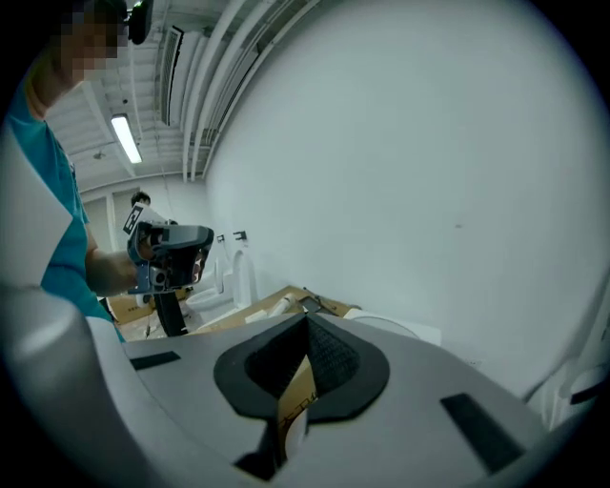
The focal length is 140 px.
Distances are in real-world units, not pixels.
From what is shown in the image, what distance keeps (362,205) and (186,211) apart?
3734mm

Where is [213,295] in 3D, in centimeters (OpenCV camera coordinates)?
(-122.8, 71.6, 162.6)

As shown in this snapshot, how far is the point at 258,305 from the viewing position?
82.9cm

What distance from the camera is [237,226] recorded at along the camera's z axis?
1.70 meters

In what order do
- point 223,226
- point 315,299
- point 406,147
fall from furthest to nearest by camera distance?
point 223,226, point 315,299, point 406,147

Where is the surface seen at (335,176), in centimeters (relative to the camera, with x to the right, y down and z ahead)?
(13.3, -30.3, 63.0)

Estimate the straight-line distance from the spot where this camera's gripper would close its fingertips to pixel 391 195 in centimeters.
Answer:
54.2

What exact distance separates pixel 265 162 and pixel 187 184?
10.316 feet

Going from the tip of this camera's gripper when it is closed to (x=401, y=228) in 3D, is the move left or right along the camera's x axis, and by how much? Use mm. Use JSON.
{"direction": "right", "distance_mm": 363}

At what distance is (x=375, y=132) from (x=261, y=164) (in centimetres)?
89.0

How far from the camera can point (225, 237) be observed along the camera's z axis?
90.55 inches

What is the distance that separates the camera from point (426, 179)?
37.7cm

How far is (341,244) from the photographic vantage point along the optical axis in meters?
0.69

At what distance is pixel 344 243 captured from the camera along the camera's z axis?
0.68m

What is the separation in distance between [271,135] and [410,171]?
94.2cm

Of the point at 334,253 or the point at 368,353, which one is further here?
the point at 334,253

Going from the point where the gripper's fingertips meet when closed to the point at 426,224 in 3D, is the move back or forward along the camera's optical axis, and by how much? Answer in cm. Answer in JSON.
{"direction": "forward", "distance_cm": 30.4}

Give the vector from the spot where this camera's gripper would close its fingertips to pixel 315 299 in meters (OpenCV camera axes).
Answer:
(0.064, 0.295, 0.714)

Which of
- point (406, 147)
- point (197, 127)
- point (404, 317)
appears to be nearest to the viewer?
point (406, 147)

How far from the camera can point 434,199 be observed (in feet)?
1.23

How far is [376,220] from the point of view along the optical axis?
54.1cm

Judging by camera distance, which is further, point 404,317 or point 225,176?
point 225,176

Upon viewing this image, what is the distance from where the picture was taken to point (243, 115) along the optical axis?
1.13 meters

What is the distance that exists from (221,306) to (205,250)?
188.5cm

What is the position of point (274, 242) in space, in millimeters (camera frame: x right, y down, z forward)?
(-252, 8, 1128)

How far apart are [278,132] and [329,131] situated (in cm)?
43.7
